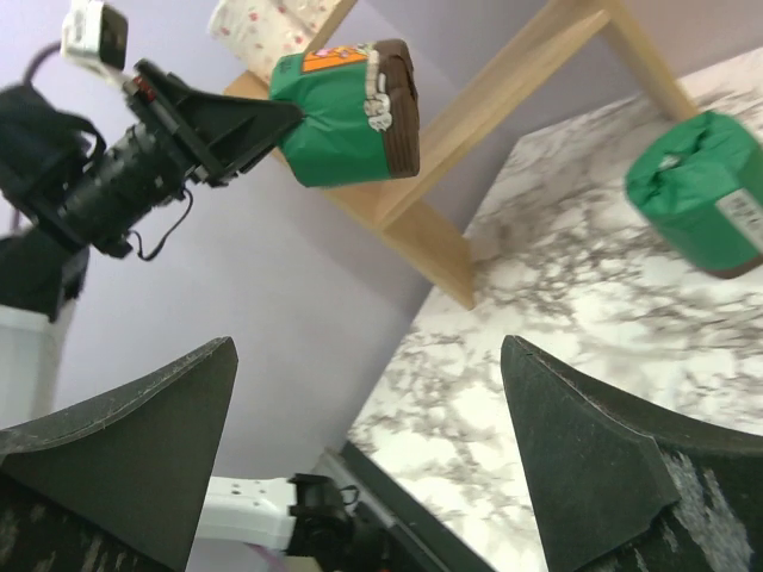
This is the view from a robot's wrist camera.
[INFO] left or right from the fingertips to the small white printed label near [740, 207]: right
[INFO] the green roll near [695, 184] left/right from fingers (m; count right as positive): +0.266
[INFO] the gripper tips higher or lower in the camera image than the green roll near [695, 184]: lower
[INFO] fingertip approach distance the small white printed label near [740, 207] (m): 0.210
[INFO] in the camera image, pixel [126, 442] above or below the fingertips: below
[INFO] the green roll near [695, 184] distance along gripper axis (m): 0.231
